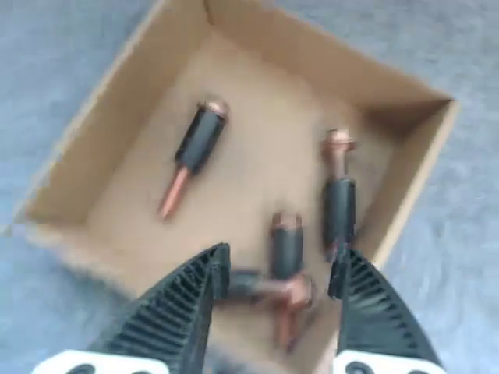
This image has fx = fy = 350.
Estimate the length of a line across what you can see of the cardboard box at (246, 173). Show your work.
Physical size ≈ 15.4 cm
Endpoints: (92, 94), (391, 247)
Size in pixels = √((391 - 92)² + (247 - 94)²) = 336 px
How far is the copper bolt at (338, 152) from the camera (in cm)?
21.4
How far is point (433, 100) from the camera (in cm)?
17.7
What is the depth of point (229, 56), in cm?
22.8
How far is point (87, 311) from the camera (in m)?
0.203
